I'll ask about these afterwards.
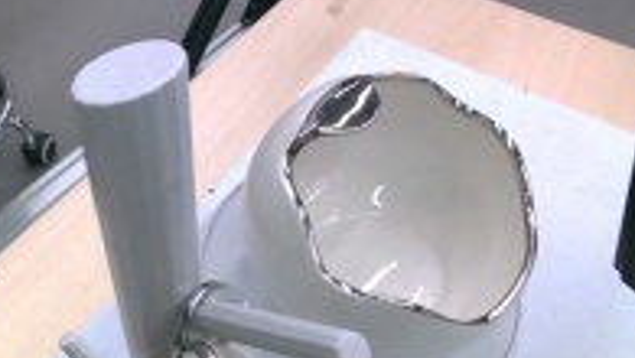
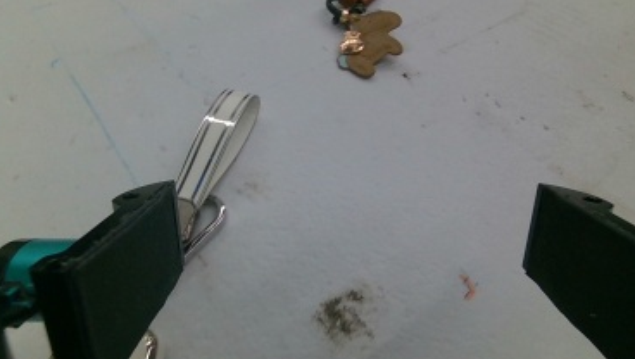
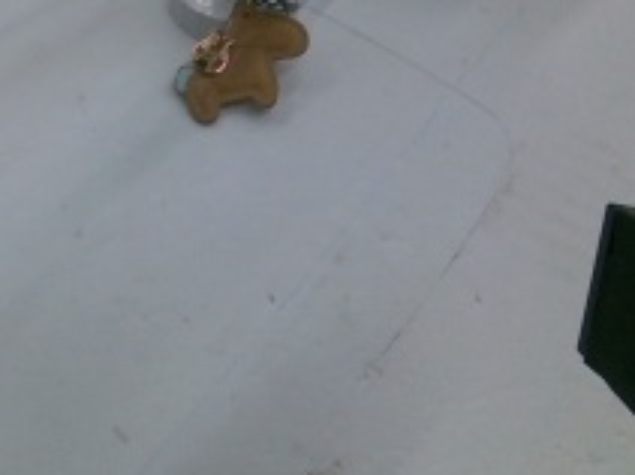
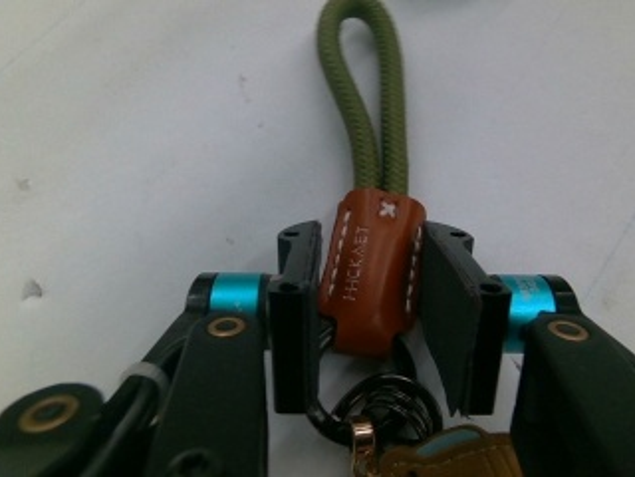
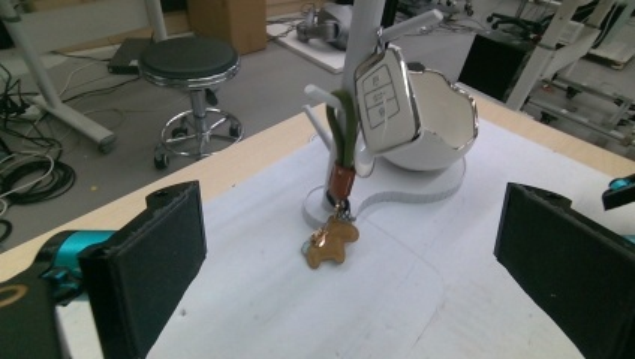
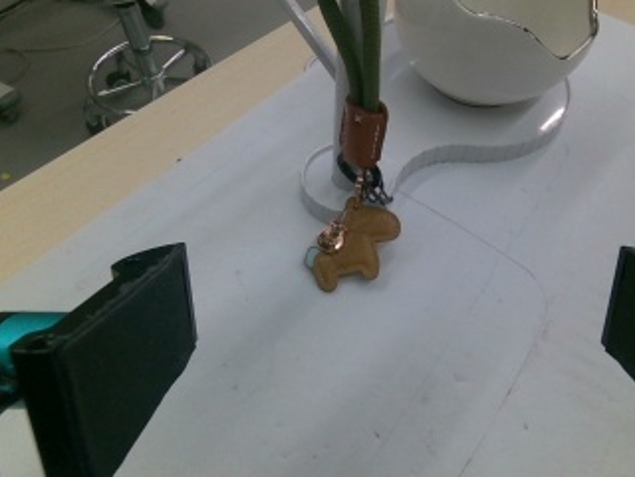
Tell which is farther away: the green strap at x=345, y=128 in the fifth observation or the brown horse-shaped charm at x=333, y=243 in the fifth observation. The brown horse-shaped charm
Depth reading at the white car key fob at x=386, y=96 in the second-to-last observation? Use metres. 0.198 metres
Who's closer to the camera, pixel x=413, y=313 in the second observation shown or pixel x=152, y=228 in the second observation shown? Pixel x=152, y=228 in the second observation shown
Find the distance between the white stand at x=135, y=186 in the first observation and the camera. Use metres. 0.120 metres
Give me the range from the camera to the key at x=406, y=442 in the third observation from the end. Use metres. 0.091 metres
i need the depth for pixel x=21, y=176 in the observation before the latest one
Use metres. 1.173 metres
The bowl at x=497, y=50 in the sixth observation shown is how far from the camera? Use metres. 0.240 metres
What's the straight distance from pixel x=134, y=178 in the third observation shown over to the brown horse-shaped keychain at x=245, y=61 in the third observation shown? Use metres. 0.066 metres
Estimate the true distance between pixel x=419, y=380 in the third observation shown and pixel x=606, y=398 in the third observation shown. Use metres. 0.060 metres
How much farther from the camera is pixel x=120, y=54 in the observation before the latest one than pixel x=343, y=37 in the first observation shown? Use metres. 1.308 metres
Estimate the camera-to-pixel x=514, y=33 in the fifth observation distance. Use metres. 3.001 metres
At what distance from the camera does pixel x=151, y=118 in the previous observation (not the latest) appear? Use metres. 1.515 metres
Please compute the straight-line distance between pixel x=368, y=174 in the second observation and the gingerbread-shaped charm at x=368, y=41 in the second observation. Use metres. 0.103 metres
